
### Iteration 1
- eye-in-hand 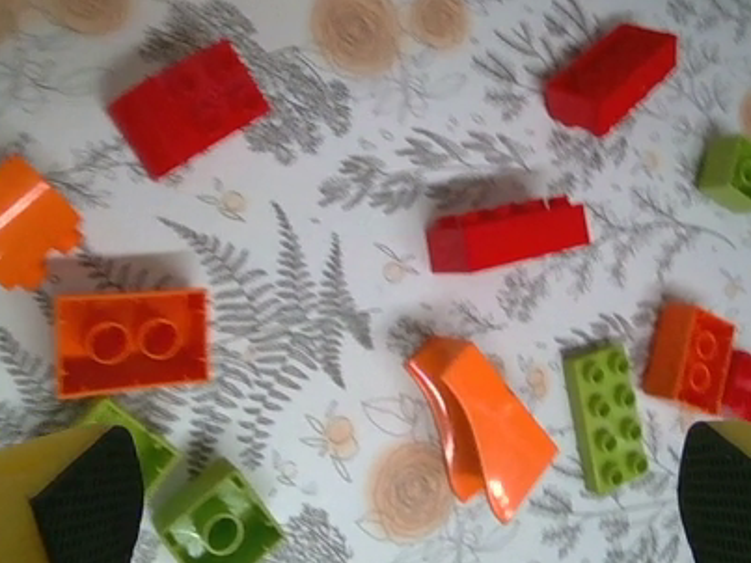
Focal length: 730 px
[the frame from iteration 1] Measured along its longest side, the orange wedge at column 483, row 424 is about 0.07 m.

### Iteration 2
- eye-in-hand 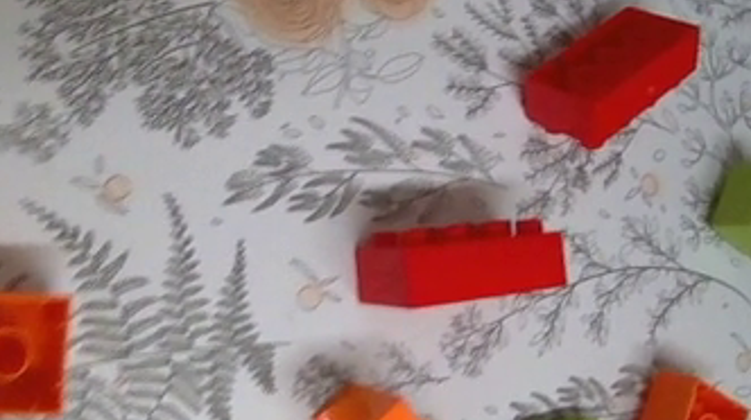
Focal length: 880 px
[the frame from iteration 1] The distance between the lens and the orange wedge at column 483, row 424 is 0.28 m.
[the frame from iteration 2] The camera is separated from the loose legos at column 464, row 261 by 0.28 m.
